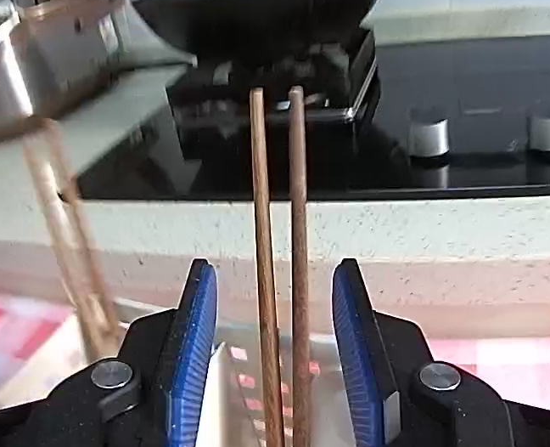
Find the depth of the wok at (267,1). -> Approximately 46 centimetres.
I wonder if pixel (487,85) is further away from the camera than pixel (339,240). (Y/N) -> Y
Who is nearer to the camera, pixel (309,64) or pixel (420,71)? -> Looks like pixel (309,64).
How far apart, point to point, are the wok at (267,1) and pixel (420,71)? -> Approximately 26 centimetres.
How do pixel (322,397) and pixel (143,271) compare, which is closer to the camera? -> Pixel (322,397) is nearer.
